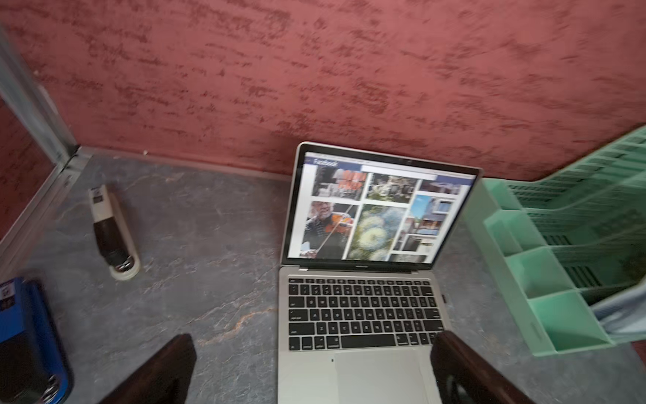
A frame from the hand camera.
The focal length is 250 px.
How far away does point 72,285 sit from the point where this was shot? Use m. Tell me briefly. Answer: 0.335m or so.
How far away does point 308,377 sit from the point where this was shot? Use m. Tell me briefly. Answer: 0.347m or so.
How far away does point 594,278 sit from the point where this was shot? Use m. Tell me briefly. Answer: 0.623m or so.
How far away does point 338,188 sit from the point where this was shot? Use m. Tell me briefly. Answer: 0.373m or so.
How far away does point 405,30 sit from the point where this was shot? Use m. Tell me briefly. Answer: 0.364m or so.
